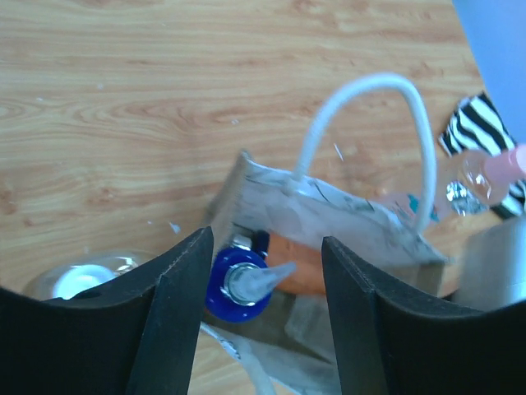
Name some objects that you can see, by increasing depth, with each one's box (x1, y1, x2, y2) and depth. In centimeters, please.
1. clear bottle with white cap: [23, 251, 155, 300]; 16.7 cm
2. blue bottle: [205, 247, 296, 323]; 20.6 cm
3. white paper bag: [205, 73, 447, 394]; 29.7 cm
4. clear bottle with pink cap: [369, 145, 526, 225]; 31.3 cm
5. black and white striped cloth: [439, 92, 526, 219]; 55.4 cm

